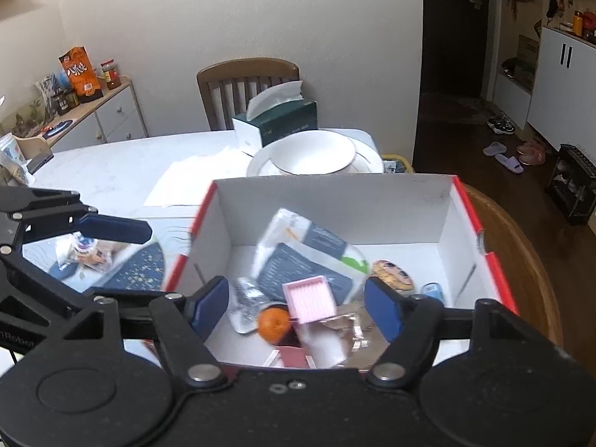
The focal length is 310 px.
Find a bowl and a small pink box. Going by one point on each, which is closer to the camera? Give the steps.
Bowl: pixel (305, 152), depth ≈ 44.3 cm
Small pink box: pixel (310, 300), depth ≈ 29.8 cm
Compare the depths: 29.8 < 44.3
Closer: small pink box
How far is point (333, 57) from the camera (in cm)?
113.9
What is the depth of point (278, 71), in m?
1.105
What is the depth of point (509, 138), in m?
2.027
